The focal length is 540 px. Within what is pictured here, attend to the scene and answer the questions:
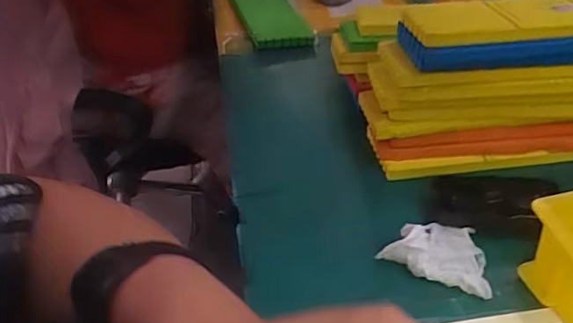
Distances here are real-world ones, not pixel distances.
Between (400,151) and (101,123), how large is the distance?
740 mm

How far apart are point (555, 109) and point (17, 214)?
1.477 ft

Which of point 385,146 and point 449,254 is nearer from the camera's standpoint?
point 449,254

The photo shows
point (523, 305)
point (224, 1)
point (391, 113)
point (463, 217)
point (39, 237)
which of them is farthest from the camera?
point (224, 1)

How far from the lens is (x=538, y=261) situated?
15.35 inches

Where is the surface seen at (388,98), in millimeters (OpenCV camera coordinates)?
(94, -58, 491)

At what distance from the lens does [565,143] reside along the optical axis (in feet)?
1.684

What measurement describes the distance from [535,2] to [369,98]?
0.592 feet

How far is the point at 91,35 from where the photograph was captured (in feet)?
3.453

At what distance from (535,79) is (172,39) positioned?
0.714 m

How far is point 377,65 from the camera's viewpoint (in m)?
0.536

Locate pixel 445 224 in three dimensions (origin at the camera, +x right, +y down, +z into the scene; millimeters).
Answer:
(133, 52, 441)

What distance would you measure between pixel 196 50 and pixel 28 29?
0.909ft

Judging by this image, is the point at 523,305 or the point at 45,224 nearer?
the point at 45,224

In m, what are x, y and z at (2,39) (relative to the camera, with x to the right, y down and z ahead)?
(-0.483, -0.207, 0.954)

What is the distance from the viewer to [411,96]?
0.480 metres

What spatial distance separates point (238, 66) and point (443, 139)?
1.001ft

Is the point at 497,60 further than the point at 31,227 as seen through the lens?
Yes

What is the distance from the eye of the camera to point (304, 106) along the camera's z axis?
65.7 centimetres

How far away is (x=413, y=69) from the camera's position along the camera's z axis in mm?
470

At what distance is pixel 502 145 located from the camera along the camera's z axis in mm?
514

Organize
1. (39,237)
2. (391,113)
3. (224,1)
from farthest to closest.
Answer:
(224,1)
(391,113)
(39,237)

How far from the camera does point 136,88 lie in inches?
43.07
